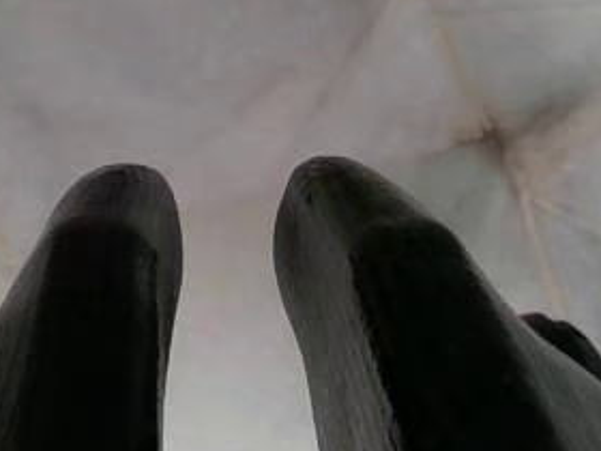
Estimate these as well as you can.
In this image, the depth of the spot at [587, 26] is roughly 0.692 meters.
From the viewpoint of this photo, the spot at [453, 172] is 0.693 meters away.
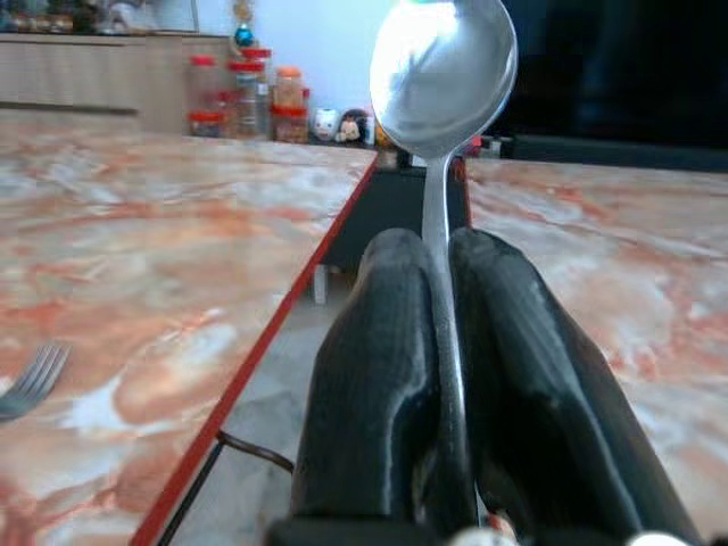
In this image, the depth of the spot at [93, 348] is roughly 0.307 meters.
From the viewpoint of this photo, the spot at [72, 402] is 0.262 meters away.
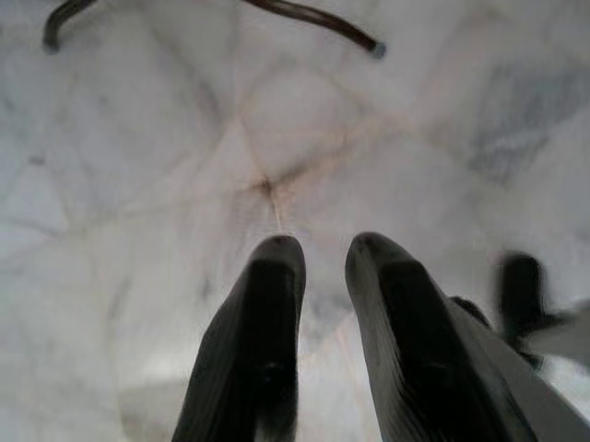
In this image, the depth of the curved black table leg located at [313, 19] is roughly 0.595 meters.
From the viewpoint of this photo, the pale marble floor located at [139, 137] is 0.765 meters away.
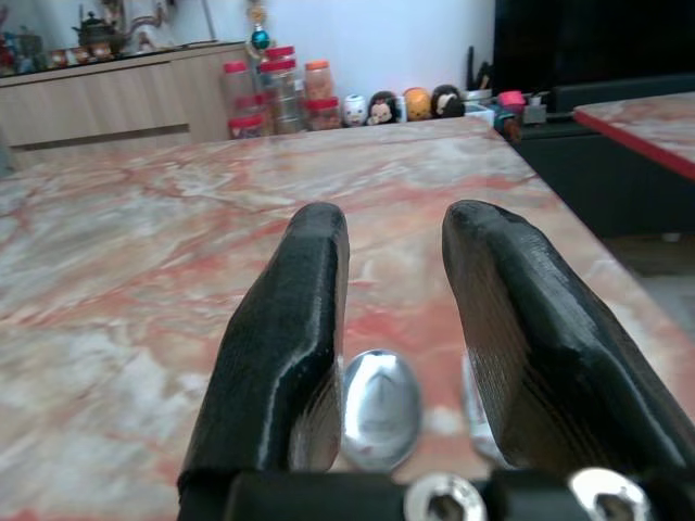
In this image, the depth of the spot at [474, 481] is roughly 0.058 meters.
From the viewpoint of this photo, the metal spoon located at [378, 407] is 0.196 meters away.
